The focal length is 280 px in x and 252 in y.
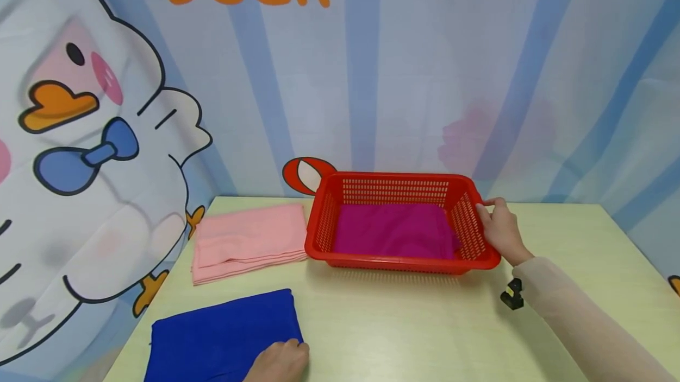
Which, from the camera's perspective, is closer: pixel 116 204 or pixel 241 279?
pixel 116 204

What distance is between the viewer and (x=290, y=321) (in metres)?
0.49

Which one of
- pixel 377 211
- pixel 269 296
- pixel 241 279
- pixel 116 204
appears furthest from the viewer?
pixel 377 211

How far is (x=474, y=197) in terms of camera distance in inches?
23.26

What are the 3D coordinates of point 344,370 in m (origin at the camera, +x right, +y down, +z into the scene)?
(0.008, 0.324, 0.459)

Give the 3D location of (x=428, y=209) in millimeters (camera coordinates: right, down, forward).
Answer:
(210, 47, 662)

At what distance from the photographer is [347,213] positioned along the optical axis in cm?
65.7

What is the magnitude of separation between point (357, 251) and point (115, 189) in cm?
44.2

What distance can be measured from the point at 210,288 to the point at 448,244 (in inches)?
19.58

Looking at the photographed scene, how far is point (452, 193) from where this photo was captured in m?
0.67

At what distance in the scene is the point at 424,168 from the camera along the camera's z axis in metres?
0.66

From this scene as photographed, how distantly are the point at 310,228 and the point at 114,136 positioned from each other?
0.36m

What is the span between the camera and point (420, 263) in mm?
503

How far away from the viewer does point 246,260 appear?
0.60m

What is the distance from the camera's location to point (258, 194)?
77.5 centimetres

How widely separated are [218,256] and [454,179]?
0.56 meters

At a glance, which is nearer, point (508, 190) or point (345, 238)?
point (345, 238)

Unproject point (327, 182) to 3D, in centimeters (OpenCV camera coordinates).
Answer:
(-2.9, -2.2, 64.9)

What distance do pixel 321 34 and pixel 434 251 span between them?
0.49 meters

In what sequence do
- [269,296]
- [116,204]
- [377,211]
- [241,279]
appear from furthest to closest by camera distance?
[377,211], [241,279], [269,296], [116,204]

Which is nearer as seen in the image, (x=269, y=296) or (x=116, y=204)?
(x=116, y=204)

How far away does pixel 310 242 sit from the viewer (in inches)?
20.71

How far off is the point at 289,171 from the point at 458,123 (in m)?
0.40
